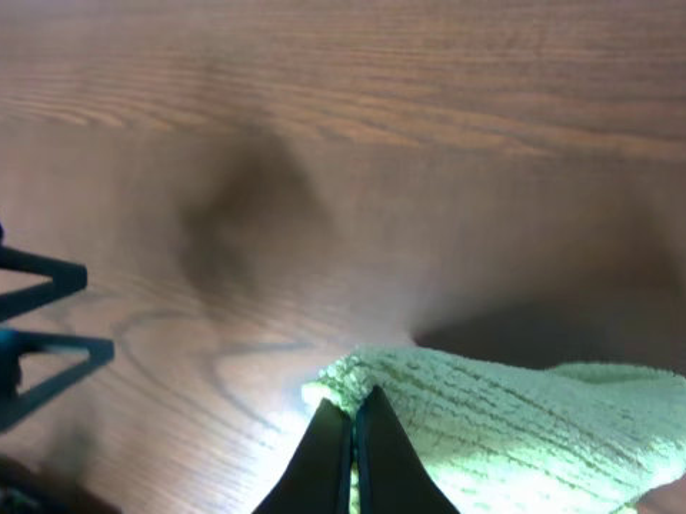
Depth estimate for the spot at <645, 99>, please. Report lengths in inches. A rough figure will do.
Maybe 13 inches.
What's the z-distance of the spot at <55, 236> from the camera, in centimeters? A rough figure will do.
About 52 centimeters from the camera.
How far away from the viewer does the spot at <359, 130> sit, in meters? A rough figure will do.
About 0.41 meters.
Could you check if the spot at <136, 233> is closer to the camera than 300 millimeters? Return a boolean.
false
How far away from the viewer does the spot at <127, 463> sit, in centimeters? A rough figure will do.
43 centimeters from the camera.
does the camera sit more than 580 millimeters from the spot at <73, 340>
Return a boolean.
false
